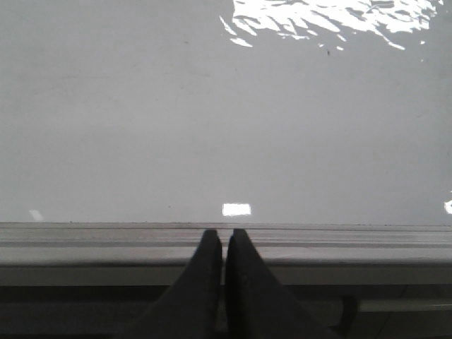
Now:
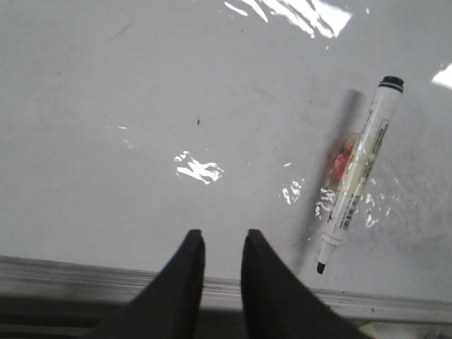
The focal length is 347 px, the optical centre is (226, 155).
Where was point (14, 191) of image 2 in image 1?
[173, 157]
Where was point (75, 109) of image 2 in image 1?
[206, 68]
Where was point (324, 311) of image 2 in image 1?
on the gripper
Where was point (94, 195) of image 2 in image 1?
[243, 148]
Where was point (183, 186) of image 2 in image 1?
[330, 121]
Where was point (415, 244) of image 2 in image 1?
out of view
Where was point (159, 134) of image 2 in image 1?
[289, 73]
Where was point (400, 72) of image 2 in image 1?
out of view
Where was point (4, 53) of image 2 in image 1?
[139, 34]
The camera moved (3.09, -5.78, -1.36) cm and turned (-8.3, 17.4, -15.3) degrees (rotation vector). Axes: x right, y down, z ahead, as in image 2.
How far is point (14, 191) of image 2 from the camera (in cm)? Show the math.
In image 1: (173, 157)
Lens distortion: small
Without the rotation = (173, 157) rotated by (8.3, -17.4, 15.3) degrees = (65, 73)
Shift in y = 73 − 191 = -118 px
Pixels from centre = 73 − 155 = -82 px
Depth = (focal length × move down − pixels from centre × move ahead) ÷ shift = (347 × (-5.78) − (-82) × (-1.36)) ÷ (-118) = (-2005.66 − 111.52) ÷ (-118) = -2117.18 ÷ (-118) = 17.9 cm
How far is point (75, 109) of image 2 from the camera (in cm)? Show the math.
In image 1: (206, 68)
Lens distortion: small
Without the rotation = (206, 68) rotated by (8.3, -17.4, 15.3) degrees = (127, -12)
Shift in y = -12 − 109 = -121 px
Pixels from centre = -12 − 155 = -167 px
Depth = (focal length × move down − pixels from centre × move ahead) ÷ shift = (347 × (-5.78) − (-167) × (-1.36)) ÷ (-121) = (-2005.66 − 227.12) ÷ (-121) = -2232.78 ÷ (-121) = 18.5 cm
